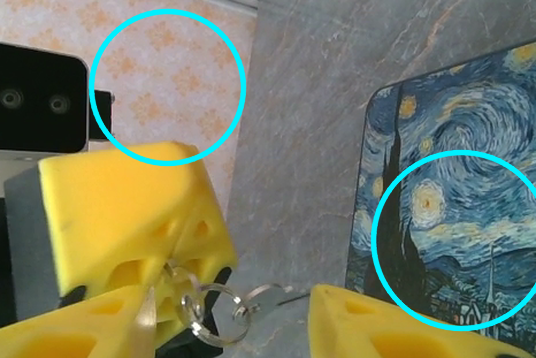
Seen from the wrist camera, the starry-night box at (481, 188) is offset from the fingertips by 4 inches right.
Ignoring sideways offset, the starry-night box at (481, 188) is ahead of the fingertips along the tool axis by 3 inches.
